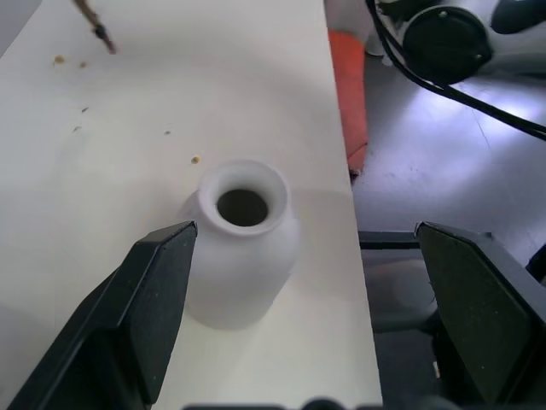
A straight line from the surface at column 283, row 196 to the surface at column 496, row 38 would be 0.215 m long.
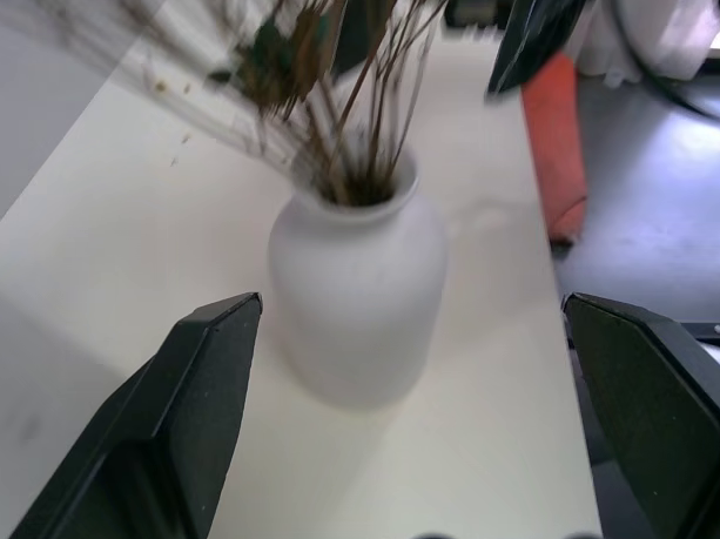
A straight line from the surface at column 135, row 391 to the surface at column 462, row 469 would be 0.205 m long.
